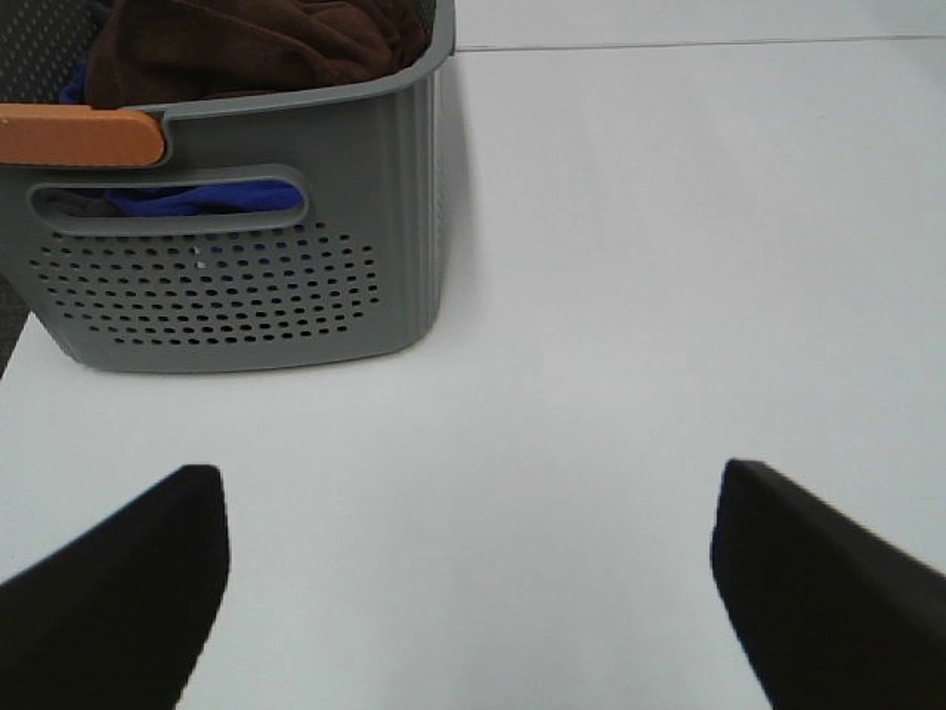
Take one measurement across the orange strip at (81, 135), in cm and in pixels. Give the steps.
Physical size ≈ 2.5 cm
Opposite edges: (81, 165), (83, 105)
Size in pixels = √((83 - 81)² + (165 - 105)²) = 60 px
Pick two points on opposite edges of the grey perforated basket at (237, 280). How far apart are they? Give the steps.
Physical size ≈ 23.4 cm
Opposite edges: (38, 317), (436, 164)
Size in pixels = √((436 - 38)² + (317 - 164)²) = 426 px
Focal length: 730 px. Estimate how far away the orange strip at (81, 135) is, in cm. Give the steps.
Distance from the camera = focal length × physical size / size in pixels = 730 × 2.5 / 60 = 30.4 cm
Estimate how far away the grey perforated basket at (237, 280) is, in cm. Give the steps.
Distance from the camera = focal length × physical size / size in pixels = 730 × 23.4 / 426 = 40.1 cm
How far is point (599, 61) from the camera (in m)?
0.677
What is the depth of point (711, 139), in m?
0.596
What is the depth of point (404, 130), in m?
0.325
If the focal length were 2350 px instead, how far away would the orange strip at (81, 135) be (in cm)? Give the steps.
Distance from the camera = focal length × physical size / size in pixels = 2350 × 2.5 / 60 = 97.9 cm
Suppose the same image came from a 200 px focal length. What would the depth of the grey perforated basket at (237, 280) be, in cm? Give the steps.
Distance from the camera = focal length × physical size / size in pixels = 200 × 23.4 / 426 = 11.0 cm
